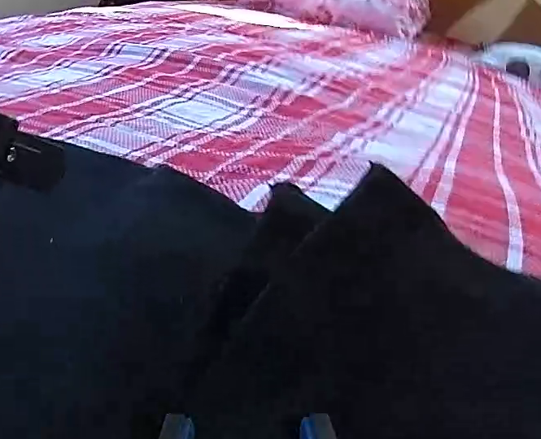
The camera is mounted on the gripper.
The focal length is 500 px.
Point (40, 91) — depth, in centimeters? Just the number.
39.6

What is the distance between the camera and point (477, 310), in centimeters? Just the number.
14.6

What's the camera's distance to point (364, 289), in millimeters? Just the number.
150

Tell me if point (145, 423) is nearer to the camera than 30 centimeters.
yep

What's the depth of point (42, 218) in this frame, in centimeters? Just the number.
19.3

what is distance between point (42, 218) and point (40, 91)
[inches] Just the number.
10.1

